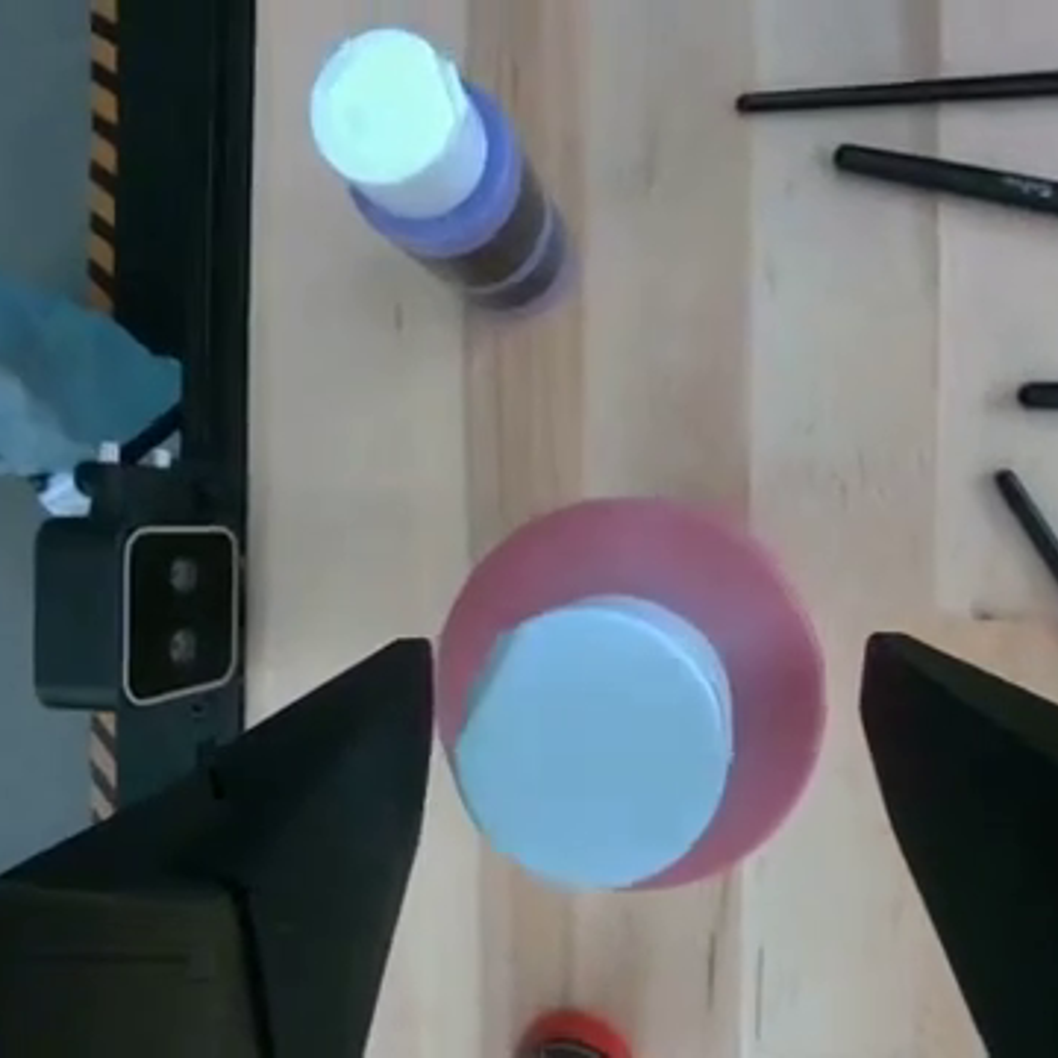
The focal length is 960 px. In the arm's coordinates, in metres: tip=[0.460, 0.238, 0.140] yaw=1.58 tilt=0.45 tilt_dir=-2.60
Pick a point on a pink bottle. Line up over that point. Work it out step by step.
Pink bottle: at (630, 700)
Where the gripper would land: (671, 688)
Gap right in the image: about -0.001 m
Gap up in the image: about 0.002 m
Image right, in the arm's axes = (cos(yaw), sin(yaw)) = (cos(1.58), sin(1.58)) = (-0.009, 1.000)
Image up, in the arm's axes = (-sin(yaw), cos(yaw)) = (-1.000, -0.009)
Move = gap right * image right + gap up * image up = -0.001 * (-0.009, 1.000) + 0.002 * (-1.000, -0.009) = (-0.002, -0.001) m
New position = tip + move = (0.460, 0.238) + (-0.002, -0.001) = (0.458, 0.237) m
Distance to move = sqrt((-0.002)^2 + (-0.001)^2) = 0.002 m
Lined up to begin with (within 0.02 m)? 0.002 < 0.02, so yes
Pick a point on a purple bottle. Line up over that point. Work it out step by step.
Purple bottle: at (424, 163)
Where the gripper would land: (671, 688)
Gap right in the image: about -0.048 m
Gap up in the image: about 0.081 m
Image right, in the arm's axes = (cos(yaw), sin(yaw)) = (cos(1.58), sin(1.58)) = (-0.009, 1.000)
Image up, in the arm's axes = (-sin(yaw), cos(yaw)) = (-1.000, -0.009)
Move = gap right * image right + gap up * image up = -0.048 * (-0.009, 1.000) + 0.081 * (-1.000, -0.009) = (-0.081, -0.049) m
New position = tip + move = (0.460, 0.238) + (-0.081, -0.049) = (0.379, 0.189) m
Distance to move = sqrt((-0.081)^2 + (-0.049)^2) = 0.095 m
Lined up to begin with (within 0.02 m)? 0.095 >= 0.02, so no
